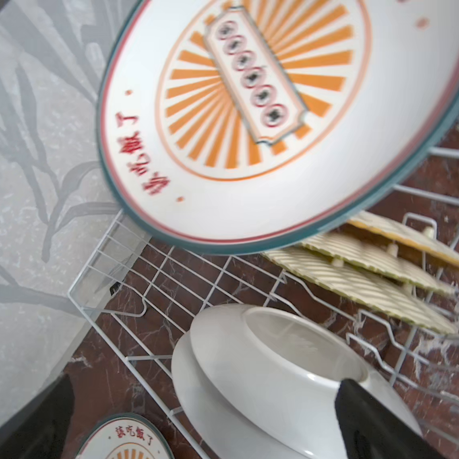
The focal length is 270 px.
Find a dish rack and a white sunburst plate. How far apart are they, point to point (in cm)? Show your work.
Dish rack: pixel (174, 282), depth ≈ 46.8 cm
White sunburst plate: pixel (273, 108), depth ≈ 14.7 cm
Difference in the image plane ≈ 16.2 cm
Depth difference = 46.8 − 14.7 = 32.1 cm
Distance = √(difference in the image plane² + depth difference²) = √(16.2² + 32.1²) = 36.0 cm
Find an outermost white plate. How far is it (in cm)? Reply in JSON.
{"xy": [125, 453], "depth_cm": 37.8}
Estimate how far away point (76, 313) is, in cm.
53.5
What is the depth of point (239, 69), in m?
0.162
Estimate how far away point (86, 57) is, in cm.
39.9
